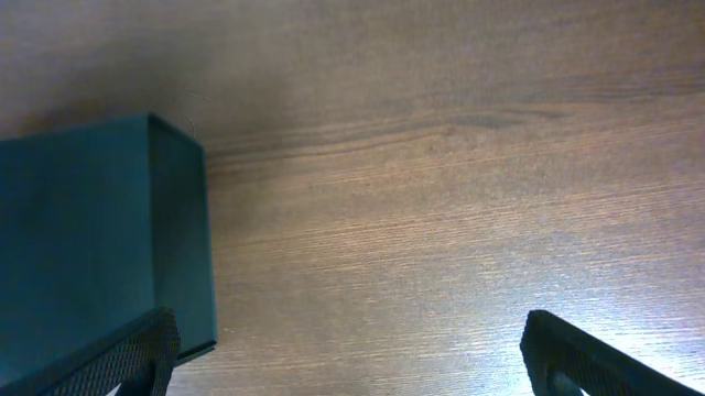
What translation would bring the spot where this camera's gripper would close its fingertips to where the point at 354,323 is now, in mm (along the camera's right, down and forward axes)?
(4, 71, 203)

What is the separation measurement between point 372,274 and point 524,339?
213mm

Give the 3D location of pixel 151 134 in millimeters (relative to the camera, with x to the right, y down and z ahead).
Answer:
(-145, -46, 261)

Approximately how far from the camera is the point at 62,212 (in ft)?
0.830

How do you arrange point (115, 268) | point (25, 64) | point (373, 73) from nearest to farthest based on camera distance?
point (115, 268) < point (373, 73) < point (25, 64)

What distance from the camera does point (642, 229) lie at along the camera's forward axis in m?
0.287

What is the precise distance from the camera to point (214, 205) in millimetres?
331

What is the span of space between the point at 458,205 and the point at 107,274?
0.888ft

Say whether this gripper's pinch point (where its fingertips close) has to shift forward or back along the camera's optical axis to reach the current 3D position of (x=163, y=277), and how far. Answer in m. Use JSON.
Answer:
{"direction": "forward", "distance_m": 0.153}

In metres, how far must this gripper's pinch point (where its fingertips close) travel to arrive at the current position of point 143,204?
0.212

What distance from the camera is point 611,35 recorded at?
321mm

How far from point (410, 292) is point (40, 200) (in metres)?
0.289

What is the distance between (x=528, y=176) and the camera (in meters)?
0.305

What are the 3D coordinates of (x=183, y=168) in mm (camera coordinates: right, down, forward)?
(-138, -23, 296)

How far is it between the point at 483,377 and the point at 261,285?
196mm

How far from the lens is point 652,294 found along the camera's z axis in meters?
0.277

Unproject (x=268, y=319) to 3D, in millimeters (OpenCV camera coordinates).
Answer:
(-70, 106, 306)

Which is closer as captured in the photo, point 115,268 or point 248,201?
point 115,268

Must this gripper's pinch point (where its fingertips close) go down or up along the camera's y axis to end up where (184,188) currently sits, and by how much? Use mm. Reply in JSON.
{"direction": "up", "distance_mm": 41}

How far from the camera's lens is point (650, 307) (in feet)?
0.906

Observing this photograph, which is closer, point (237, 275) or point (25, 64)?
point (237, 275)

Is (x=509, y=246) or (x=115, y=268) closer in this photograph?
(x=115, y=268)

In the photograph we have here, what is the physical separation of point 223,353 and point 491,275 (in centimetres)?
23.6

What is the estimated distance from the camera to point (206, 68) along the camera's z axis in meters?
0.360

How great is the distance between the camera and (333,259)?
31.0 cm

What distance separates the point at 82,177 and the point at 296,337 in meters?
0.205

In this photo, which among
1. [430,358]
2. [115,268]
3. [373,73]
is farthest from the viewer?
[373,73]
